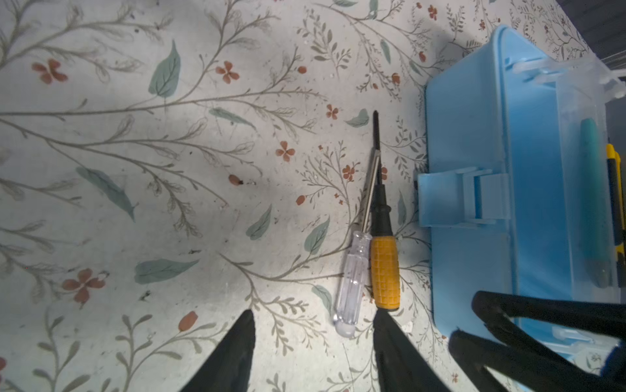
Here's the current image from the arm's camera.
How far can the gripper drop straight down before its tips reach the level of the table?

Approximately 6.8 cm

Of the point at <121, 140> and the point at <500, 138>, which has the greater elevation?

The point at <500, 138>

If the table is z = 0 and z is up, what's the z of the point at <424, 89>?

Approximately 0.0 cm

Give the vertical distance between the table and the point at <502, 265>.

Approximately 6.7 cm

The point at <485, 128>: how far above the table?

Approximately 6.0 cm

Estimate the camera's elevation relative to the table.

Approximately 15.6 cm

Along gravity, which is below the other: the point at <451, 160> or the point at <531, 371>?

The point at <451, 160>

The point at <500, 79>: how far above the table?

Approximately 7.1 cm

